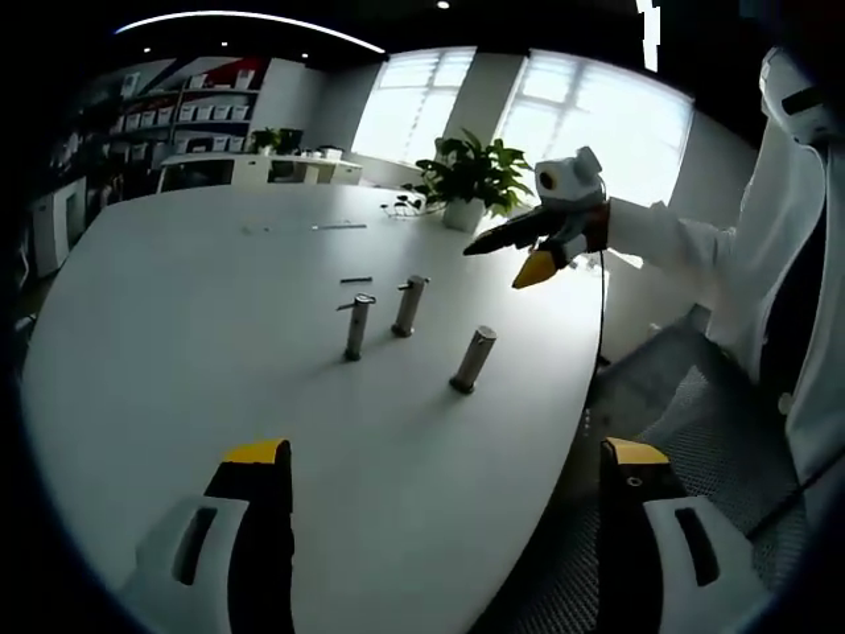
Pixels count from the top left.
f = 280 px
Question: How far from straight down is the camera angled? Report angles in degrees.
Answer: 60 degrees

